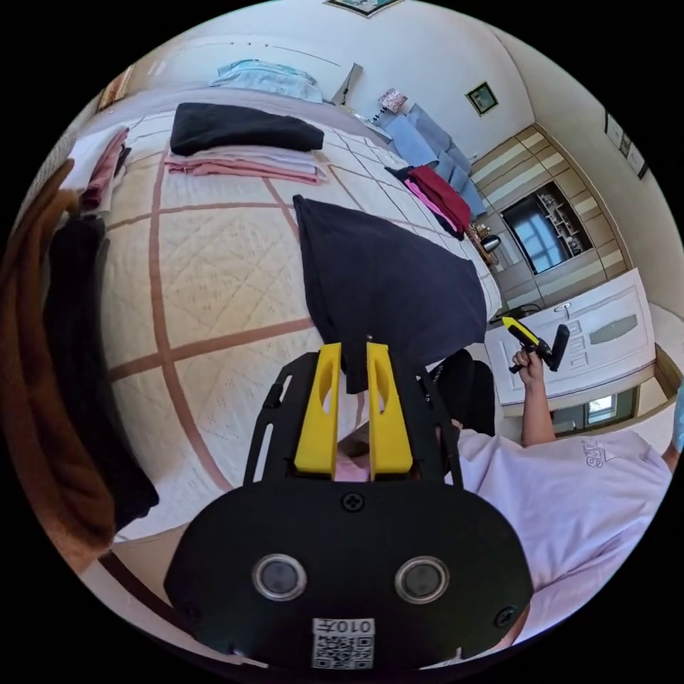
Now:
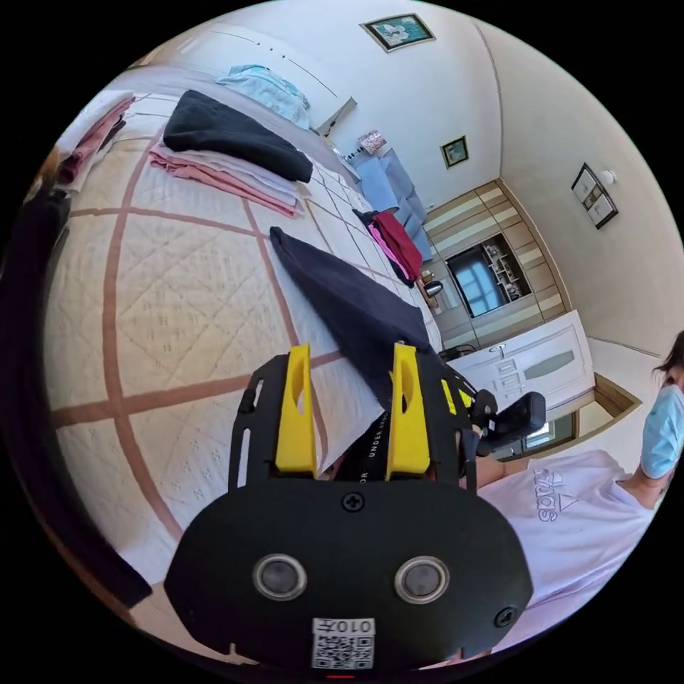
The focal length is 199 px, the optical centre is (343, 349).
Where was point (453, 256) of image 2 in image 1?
[507, 207]
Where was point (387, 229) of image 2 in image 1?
[425, 183]
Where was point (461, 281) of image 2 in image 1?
[521, 235]
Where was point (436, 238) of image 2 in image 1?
[486, 189]
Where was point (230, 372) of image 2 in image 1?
[262, 323]
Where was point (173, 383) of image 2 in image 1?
[213, 334]
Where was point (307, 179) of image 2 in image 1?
[321, 147]
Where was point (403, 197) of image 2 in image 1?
[442, 150]
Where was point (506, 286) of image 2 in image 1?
[567, 240]
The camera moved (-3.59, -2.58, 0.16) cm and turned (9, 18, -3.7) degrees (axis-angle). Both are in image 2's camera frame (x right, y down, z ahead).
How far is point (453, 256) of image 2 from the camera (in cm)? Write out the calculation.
Same point in image 1: (507, 207)
Lens distortion: too large to triangulate
Estimated depth ≈ 322.5 cm
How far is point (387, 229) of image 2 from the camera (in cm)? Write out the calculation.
Same point in image 1: (425, 183)
Lens distortion: too large to triangulate
Estimated depth ≈ 72.2 cm
